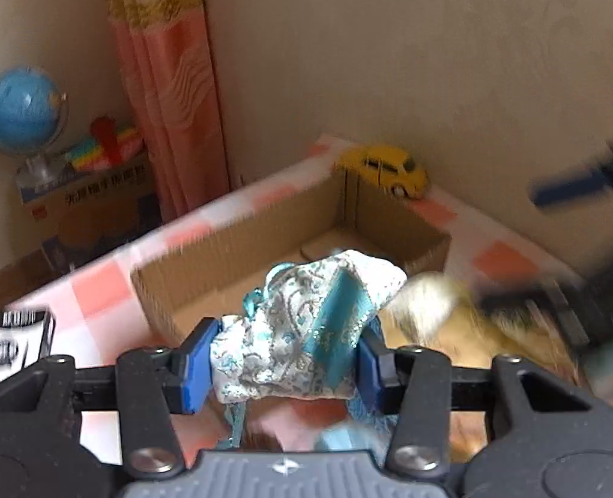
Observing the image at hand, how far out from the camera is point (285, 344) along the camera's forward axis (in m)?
0.136

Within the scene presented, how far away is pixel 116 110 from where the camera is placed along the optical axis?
3.673 feet

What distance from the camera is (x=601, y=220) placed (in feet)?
1.198

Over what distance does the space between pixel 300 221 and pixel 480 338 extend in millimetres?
205

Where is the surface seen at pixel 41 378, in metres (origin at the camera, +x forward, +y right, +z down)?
(0.085, -0.059, 0.030)

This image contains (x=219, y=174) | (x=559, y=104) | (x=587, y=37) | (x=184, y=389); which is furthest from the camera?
(x=219, y=174)

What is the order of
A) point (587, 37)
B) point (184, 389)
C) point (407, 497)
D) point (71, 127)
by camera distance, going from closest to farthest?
point (407, 497)
point (184, 389)
point (587, 37)
point (71, 127)

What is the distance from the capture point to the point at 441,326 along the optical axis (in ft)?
0.958

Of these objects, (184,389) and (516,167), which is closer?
(184,389)

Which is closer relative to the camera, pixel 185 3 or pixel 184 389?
pixel 184 389

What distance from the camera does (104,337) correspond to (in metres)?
0.370

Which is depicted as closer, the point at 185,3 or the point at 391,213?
the point at 391,213

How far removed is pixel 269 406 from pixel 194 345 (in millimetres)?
205

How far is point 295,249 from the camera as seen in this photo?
43.5cm

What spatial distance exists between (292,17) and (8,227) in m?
0.990

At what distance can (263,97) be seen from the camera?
2.485 ft

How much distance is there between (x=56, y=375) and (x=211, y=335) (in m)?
0.057

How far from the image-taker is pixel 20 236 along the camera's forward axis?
1.102 metres

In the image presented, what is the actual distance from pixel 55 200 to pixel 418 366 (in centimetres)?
101.1

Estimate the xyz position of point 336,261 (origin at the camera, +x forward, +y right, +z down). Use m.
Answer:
(0.141, 0.009, 0.004)

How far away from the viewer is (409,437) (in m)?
0.067

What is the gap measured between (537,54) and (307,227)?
27.8 centimetres

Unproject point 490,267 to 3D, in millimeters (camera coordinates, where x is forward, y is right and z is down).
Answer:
(414, 181, 20)
